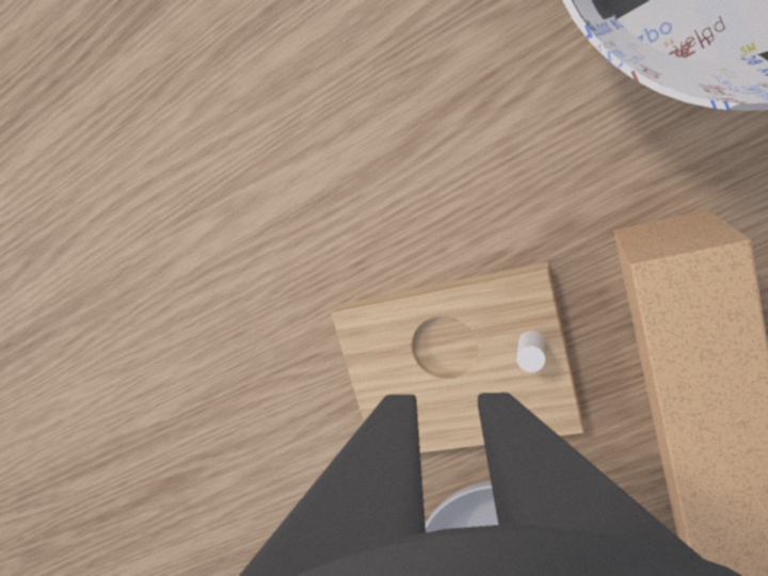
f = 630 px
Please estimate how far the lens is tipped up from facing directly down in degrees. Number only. 22
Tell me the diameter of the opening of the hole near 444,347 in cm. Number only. 3.0
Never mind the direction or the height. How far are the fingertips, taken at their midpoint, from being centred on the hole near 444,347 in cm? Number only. 5.1
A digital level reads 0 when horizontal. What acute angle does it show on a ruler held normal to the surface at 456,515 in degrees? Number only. 52
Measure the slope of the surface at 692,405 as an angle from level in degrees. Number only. 0
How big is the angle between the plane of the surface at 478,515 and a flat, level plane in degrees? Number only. 2
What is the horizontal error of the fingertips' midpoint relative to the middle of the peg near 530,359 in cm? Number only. 4.3
